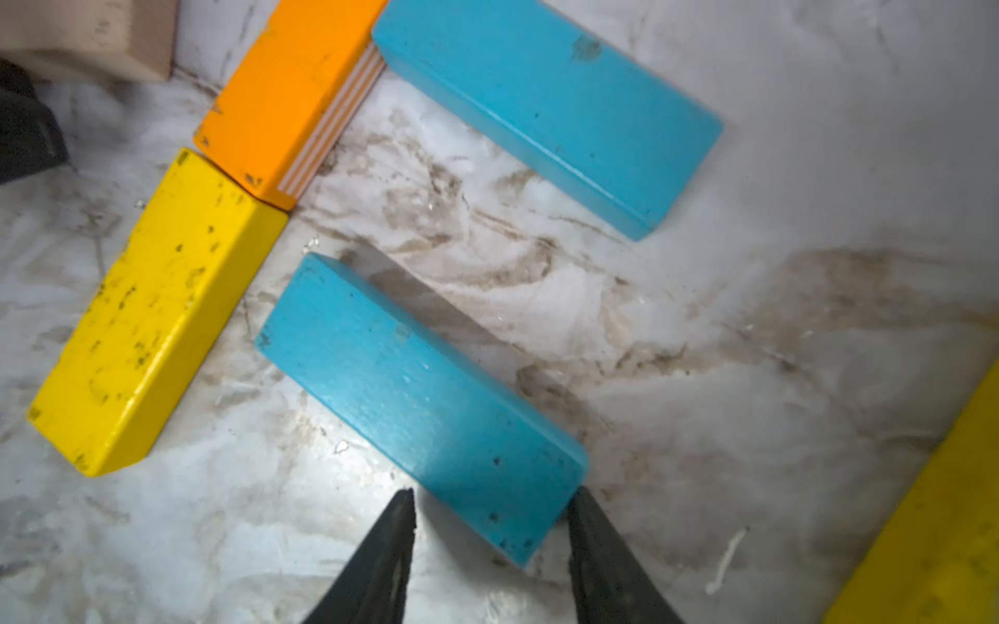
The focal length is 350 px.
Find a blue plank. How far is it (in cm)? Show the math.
Pixel: (459, 432)
Edges: (280, 297), (560, 513)
Size in pixels = √((560 − 280)² + (513 − 297)²) = 354 px
True size ≈ 8.8 cm
Distance = focal length × true size / size in pixels = 350 × 8.8 / 354 = 8.7 cm
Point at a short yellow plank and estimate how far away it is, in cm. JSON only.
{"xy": [206, 232], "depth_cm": 9.8}
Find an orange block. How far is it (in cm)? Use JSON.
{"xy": [289, 100], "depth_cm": 9.6}
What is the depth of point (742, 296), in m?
0.094
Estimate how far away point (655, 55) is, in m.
0.098
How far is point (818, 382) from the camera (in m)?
0.091
